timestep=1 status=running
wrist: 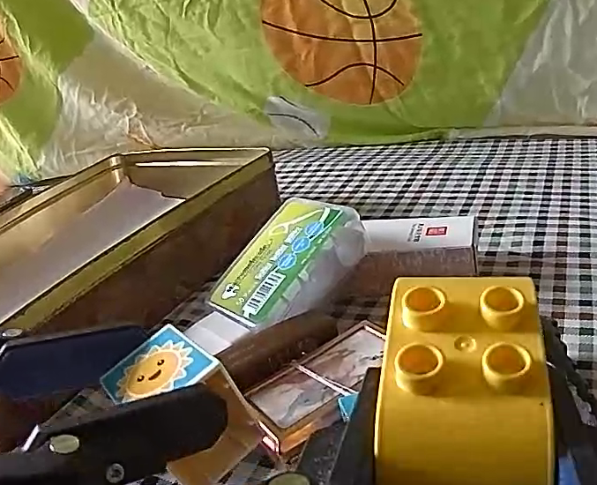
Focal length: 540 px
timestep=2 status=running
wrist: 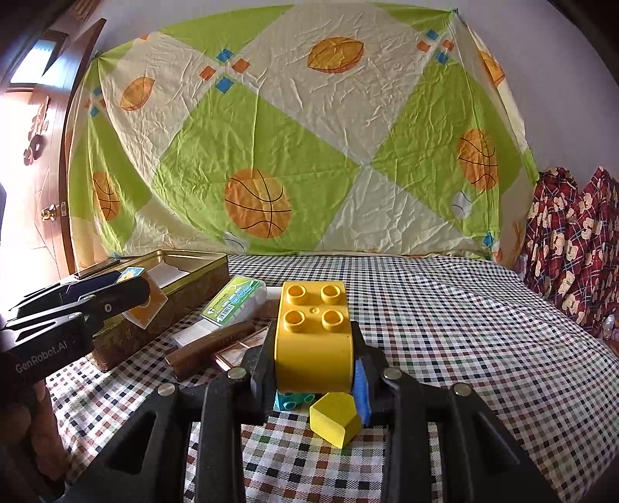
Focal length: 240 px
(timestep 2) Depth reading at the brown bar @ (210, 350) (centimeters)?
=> 20 cm
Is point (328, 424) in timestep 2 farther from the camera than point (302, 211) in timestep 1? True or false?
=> False
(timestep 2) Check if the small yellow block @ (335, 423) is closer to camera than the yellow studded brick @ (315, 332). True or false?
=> False
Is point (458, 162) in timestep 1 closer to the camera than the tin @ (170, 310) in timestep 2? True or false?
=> False
